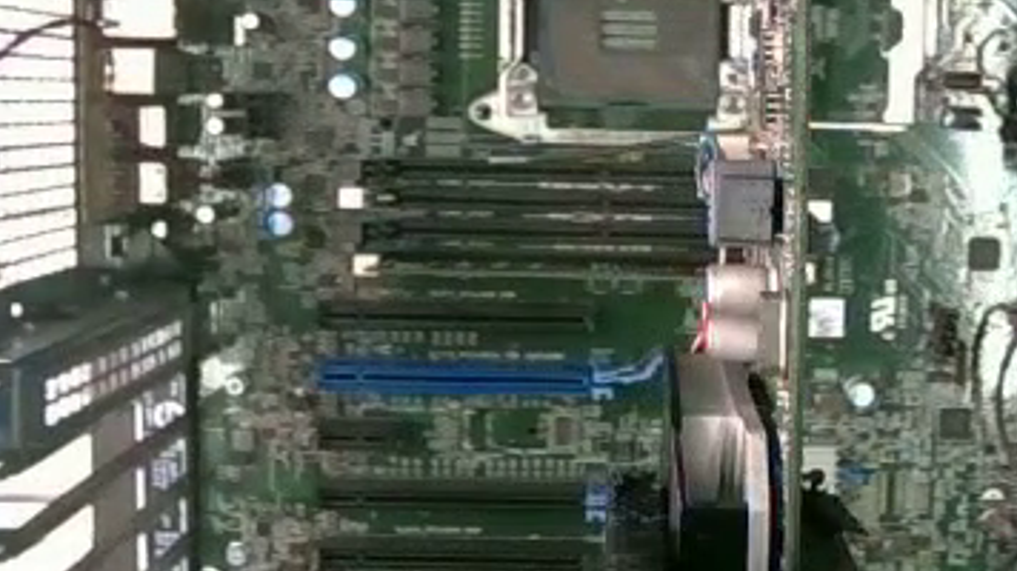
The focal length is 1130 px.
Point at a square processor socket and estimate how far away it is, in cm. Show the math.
Position in the image: (627, 35)
Edges: (534, 24), (717, 36)
Size in the image = √((717 − 534)² + (36 − 24)²) = 183 px
Actual size ≈ 6.0 cm
Depth = focal length × actual size ÷ size in the image = 1130 × 6.0 ÷ 183 = 37.0 cm
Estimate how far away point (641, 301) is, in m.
0.376
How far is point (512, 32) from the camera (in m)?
0.367
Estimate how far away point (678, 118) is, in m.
0.371
